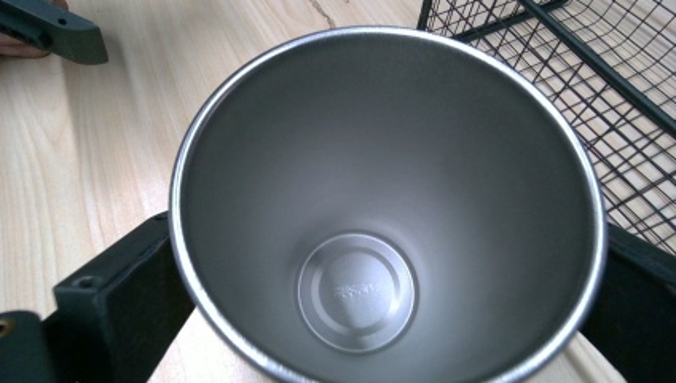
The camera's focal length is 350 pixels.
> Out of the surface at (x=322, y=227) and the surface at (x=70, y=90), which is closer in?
the surface at (x=322, y=227)
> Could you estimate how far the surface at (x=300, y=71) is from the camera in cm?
8.1 centimetres
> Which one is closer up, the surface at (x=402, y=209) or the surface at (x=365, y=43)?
the surface at (x=365, y=43)
